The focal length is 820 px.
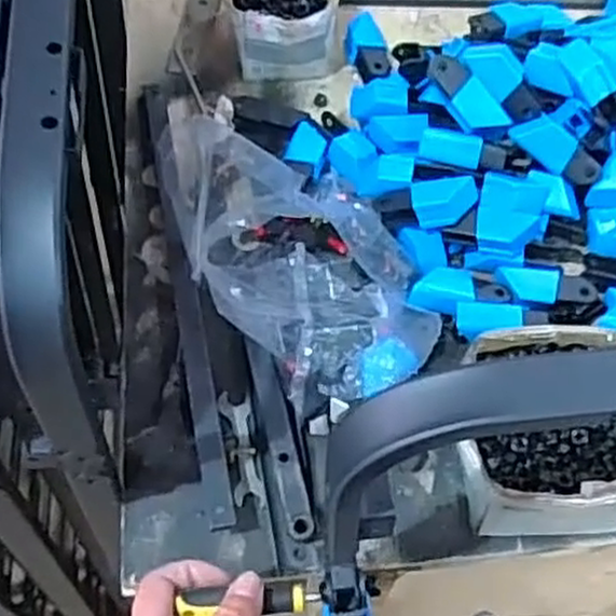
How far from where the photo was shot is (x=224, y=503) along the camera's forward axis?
59.7cm

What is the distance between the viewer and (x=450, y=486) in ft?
2.09

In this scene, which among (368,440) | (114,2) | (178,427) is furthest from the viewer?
(114,2)

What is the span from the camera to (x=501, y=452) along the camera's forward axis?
1.971ft

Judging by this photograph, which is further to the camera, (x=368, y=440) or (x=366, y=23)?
(x=366, y=23)

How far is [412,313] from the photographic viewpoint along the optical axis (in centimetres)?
67.9

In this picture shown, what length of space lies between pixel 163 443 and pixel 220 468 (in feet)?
0.17

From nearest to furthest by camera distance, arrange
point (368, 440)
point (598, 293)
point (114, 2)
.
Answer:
point (368, 440) → point (598, 293) → point (114, 2)

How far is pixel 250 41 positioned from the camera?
79.9 cm

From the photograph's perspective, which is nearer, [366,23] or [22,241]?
[22,241]

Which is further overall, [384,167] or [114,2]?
[114,2]

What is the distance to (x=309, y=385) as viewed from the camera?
64.5 cm

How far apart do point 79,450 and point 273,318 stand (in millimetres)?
212

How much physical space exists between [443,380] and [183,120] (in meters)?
0.53

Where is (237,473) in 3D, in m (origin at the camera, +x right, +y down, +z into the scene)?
(-0.055, 0.129, 0.637)

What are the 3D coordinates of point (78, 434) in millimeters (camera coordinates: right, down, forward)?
(-138, 76, 498)

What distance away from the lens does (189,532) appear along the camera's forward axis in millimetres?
620

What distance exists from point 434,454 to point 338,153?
29.3 centimetres

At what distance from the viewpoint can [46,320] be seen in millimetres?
395

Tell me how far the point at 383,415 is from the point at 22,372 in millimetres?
186

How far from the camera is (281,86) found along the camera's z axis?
83.8cm

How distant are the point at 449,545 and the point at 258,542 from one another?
0.479ft

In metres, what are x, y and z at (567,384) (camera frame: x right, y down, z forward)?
(0.111, 0.033, 0.343)
